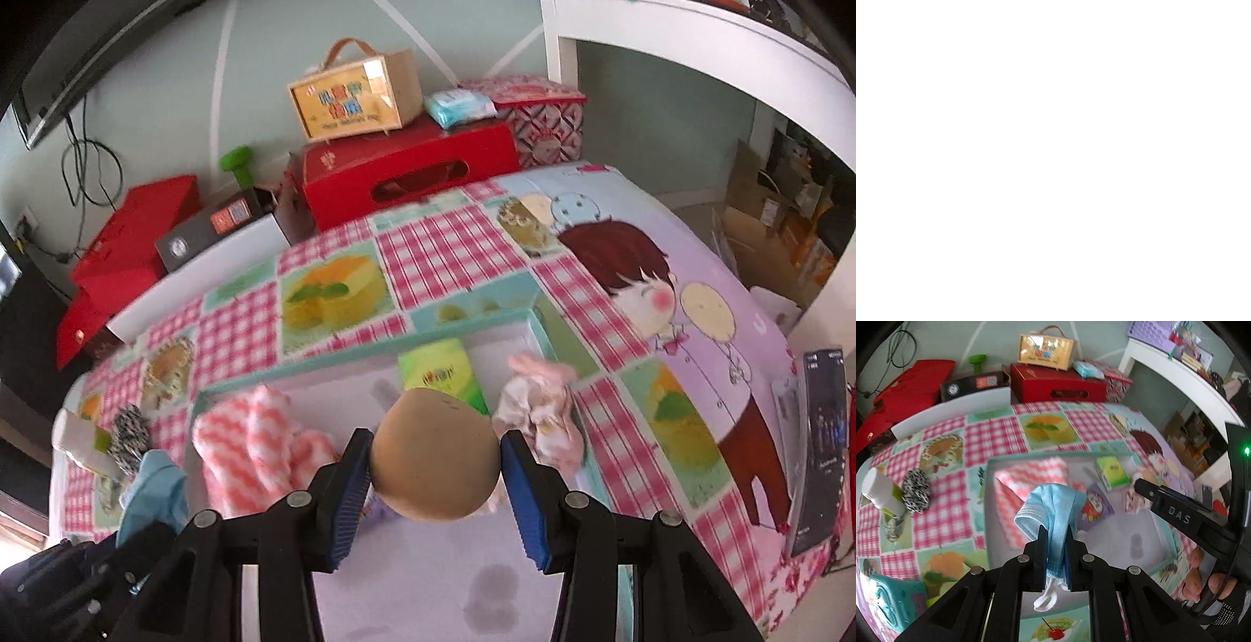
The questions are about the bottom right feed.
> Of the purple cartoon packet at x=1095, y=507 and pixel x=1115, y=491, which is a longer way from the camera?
Looks like pixel x=1115, y=491.
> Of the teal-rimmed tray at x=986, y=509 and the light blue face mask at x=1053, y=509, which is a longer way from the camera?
Looks like the teal-rimmed tray.
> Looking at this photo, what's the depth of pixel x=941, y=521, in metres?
It's about 0.190 metres away.
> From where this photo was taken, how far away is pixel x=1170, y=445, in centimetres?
Somewhere near 49.9 centimetres.
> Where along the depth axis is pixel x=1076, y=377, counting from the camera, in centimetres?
Approximately 43.8 centimetres.
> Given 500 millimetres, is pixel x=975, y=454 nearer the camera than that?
yes
